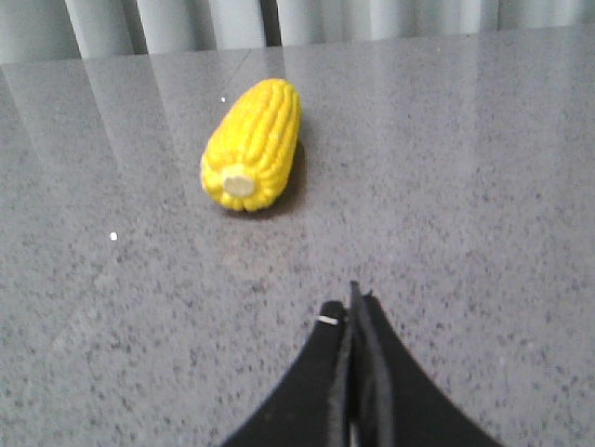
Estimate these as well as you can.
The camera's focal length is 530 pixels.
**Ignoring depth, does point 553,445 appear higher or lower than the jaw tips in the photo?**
lower

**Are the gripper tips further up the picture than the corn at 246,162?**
no

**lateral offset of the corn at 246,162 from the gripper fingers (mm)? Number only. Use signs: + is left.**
+57

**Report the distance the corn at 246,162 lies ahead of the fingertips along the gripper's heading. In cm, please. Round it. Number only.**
18

